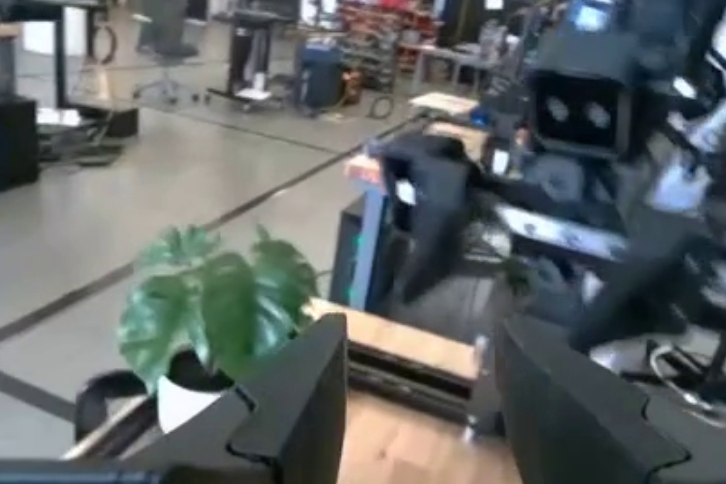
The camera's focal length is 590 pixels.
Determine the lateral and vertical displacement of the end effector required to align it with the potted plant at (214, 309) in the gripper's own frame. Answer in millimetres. 134 to the left; 148 down
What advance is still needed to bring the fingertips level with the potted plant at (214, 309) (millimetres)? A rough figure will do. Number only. 325
